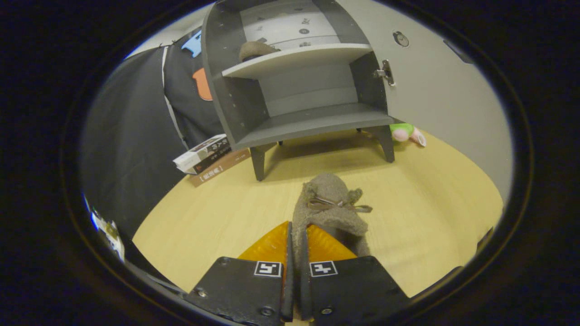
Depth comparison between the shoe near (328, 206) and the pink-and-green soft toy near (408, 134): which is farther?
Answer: the pink-and-green soft toy
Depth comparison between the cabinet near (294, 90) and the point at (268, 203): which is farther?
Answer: the cabinet near (294, 90)
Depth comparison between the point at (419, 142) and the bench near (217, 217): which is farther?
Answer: the point at (419, 142)
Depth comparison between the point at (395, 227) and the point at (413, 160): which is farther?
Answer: the point at (413, 160)
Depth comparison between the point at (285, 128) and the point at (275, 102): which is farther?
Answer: the point at (275, 102)
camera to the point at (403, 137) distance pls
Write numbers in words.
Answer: ten inches
